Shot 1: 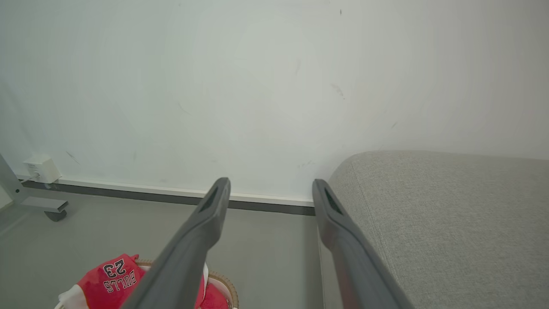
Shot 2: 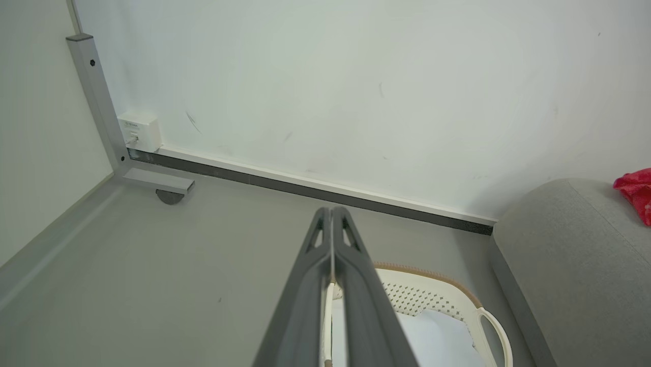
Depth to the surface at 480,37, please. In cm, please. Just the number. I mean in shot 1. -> 42.2
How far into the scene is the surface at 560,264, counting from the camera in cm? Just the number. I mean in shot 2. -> 48.1
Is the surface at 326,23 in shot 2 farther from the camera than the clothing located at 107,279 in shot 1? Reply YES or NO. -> YES
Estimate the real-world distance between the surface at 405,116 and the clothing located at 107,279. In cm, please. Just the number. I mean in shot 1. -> 77.4
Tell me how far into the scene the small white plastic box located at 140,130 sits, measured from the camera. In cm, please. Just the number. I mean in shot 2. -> 66.1
